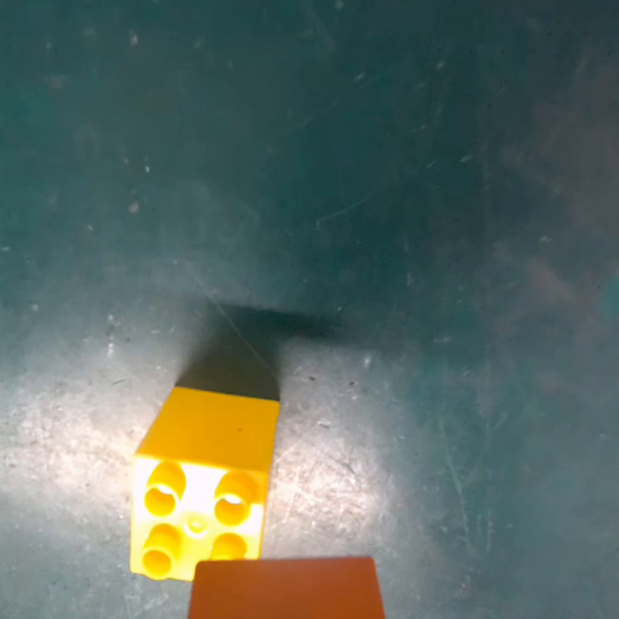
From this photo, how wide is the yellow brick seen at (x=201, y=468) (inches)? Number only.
1.2
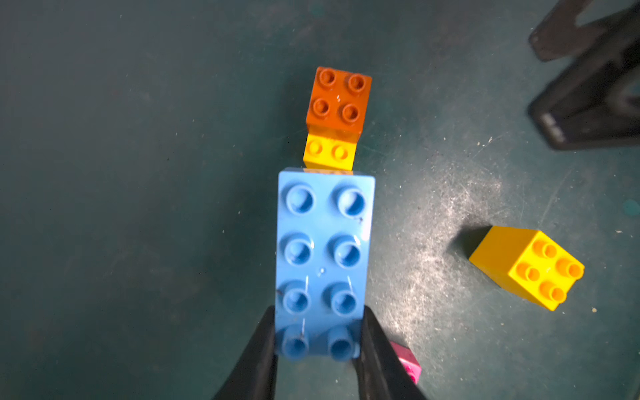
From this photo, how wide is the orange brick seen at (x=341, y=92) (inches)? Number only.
1.2
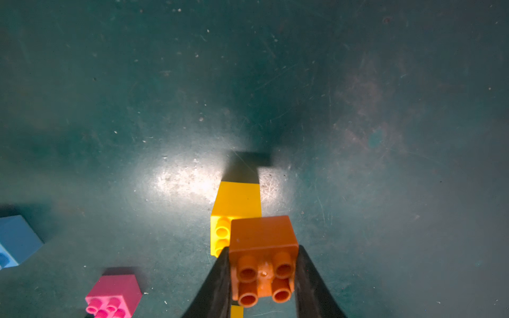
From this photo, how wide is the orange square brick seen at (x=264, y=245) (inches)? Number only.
1.1
